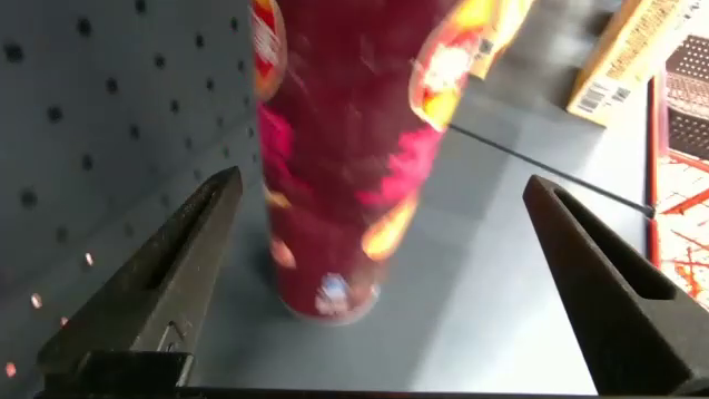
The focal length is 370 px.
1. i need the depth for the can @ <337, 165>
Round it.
12 centimeters
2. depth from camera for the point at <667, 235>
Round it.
27 centimeters
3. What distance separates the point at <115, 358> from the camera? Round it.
6 centimeters
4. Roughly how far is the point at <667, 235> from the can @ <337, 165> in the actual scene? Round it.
28 centimeters
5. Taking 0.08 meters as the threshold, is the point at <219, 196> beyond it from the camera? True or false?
true
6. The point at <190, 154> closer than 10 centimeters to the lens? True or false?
false
